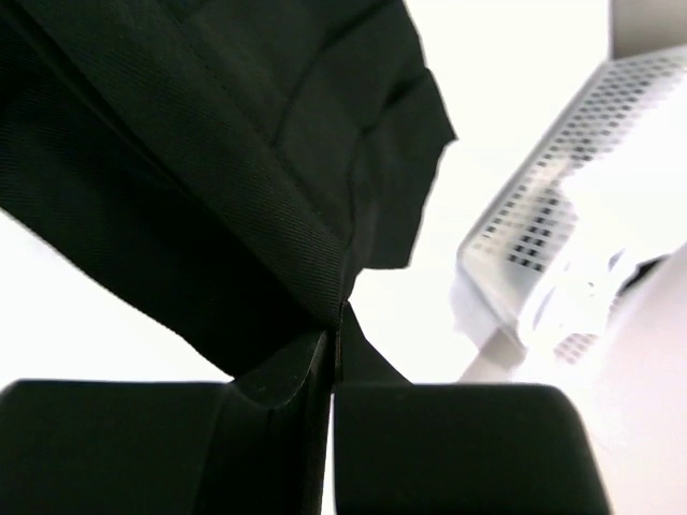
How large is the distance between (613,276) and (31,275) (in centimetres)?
49.2

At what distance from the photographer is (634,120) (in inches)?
14.40

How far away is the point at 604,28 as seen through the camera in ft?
1.379

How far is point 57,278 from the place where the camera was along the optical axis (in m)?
0.206

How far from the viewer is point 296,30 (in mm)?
225

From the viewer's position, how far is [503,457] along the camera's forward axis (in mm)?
31

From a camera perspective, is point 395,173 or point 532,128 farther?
point 532,128

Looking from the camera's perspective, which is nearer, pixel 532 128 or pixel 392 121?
pixel 392 121

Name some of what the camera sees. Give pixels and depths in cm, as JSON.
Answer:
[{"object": "skirt", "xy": [193, 161], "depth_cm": 13.6}, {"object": "basket", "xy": [558, 214], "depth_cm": 35.5}]

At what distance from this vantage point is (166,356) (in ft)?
0.863

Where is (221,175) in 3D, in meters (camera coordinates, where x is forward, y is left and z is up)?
(0.137, 0.043, 0.026)

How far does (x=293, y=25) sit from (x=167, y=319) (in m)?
0.163

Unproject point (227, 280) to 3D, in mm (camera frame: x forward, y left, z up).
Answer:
(172, 51, -11)

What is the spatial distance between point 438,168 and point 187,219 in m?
0.234

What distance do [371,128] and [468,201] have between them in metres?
0.153

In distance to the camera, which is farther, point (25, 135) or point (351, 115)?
point (351, 115)

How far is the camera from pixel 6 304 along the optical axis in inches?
7.77

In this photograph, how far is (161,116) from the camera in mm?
133
